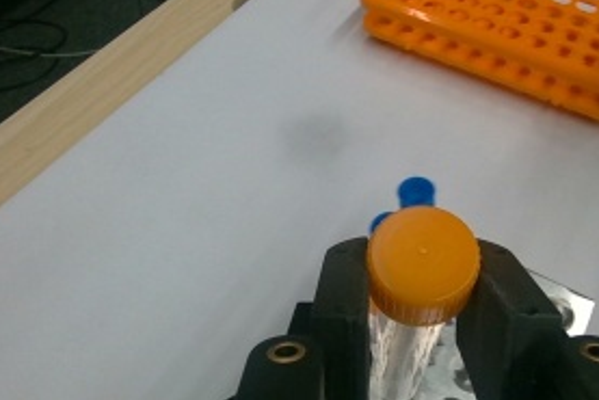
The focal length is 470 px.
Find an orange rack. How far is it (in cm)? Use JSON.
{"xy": [561, 44], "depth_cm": 36.7}
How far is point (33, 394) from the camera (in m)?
0.274
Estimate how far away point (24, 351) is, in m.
0.287
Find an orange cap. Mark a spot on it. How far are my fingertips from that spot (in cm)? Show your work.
Where the fingertips would meet: at (415, 273), depth ≈ 11.2 cm
Orange cap: at (424, 251), depth ≈ 9.6 cm
Ahead = object depth - fingertip depth = 9.6 - 11.2 = -1.6 cm
Right of the fingertips ≈ 0.1 cm
Down from the fingertips ≈ -0.5 cm
Distance = sqrt(ahead^2 + right^2 + down^2) = sqrt((-1.6)^2 + 0.1^2 + (-0.5)^2) = 1.7 cm
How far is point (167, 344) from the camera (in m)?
0.291
